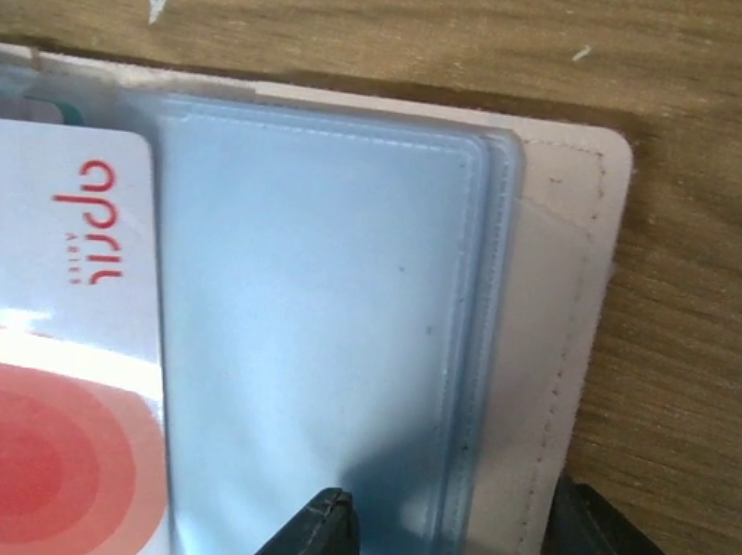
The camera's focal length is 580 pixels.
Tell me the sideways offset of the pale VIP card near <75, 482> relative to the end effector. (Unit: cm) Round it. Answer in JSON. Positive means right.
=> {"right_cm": -7}
